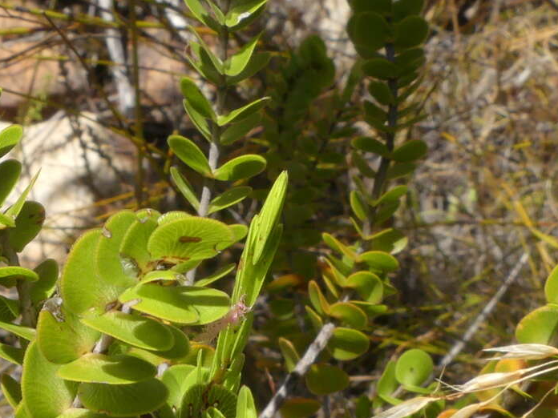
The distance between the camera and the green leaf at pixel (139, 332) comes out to 22.7 centimetres.
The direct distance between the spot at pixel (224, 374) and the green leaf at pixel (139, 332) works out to 4.4 centimetres.
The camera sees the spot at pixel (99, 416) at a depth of 24.1 centimetres.
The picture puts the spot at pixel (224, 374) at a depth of 26.4 centimetres.
